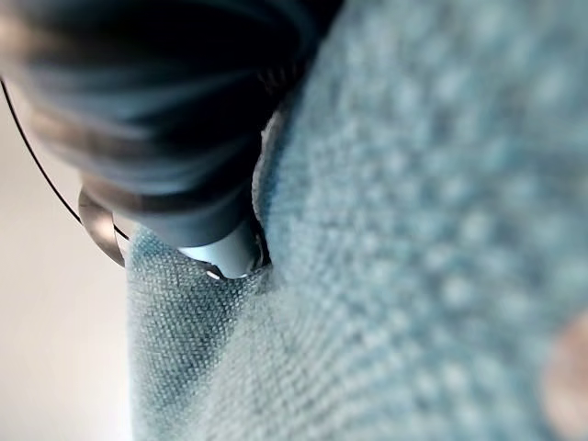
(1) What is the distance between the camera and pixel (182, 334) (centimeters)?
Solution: 10 cm.
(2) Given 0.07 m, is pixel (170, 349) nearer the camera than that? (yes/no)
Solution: No.
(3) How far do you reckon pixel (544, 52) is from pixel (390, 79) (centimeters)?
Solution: 2 cm.
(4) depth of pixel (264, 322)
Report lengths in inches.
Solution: 3 in.
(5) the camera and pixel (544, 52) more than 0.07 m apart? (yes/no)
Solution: No.
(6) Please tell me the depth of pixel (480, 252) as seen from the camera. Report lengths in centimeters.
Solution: 4 cm.
